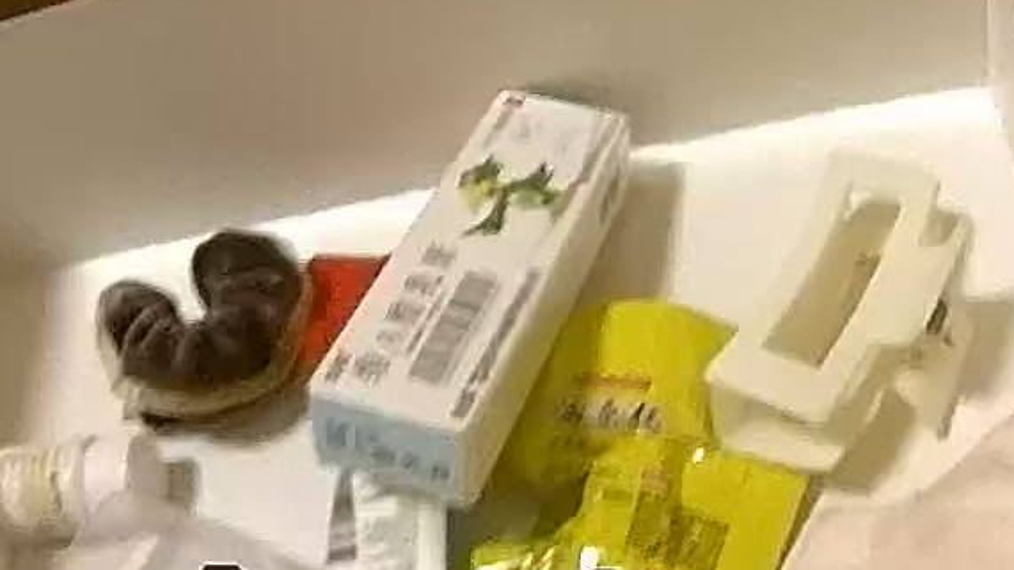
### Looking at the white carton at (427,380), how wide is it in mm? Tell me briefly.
Approximately 44 mm.

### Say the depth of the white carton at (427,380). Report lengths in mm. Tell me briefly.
297 mm, roughly.

